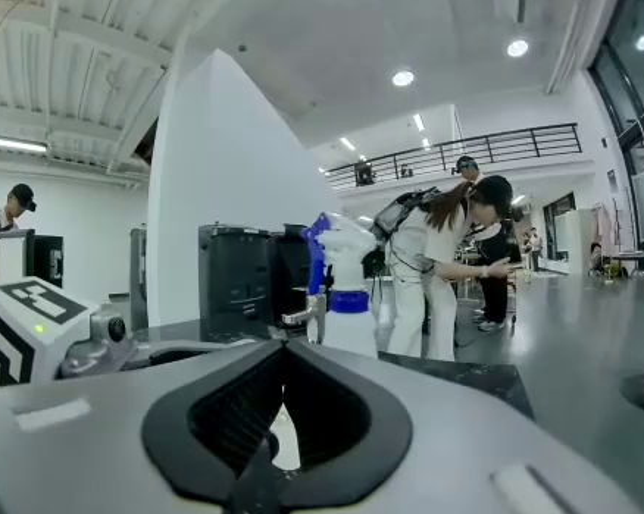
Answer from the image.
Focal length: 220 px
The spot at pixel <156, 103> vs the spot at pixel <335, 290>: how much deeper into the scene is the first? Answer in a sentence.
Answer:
Along the optical axis, the spot at pixel <156, 103> is offset behind the spot at pixel <335, 290> by 1313mm.
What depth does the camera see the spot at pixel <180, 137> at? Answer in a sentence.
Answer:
The spot at pixel <180, 137> appears at a camera distance of 987mm.
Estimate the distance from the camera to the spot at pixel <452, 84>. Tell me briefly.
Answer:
The spot at pixel <452, 84> sits 4775mm from the camera.
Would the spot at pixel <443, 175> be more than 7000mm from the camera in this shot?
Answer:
Nope.
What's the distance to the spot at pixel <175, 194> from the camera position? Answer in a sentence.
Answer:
The distance between the lens and the spot at pixel <175, 194> is 992mm.
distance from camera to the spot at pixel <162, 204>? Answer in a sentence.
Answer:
In camera coordinates, the spot at pixel <162, 204> has a depth of 930mm.
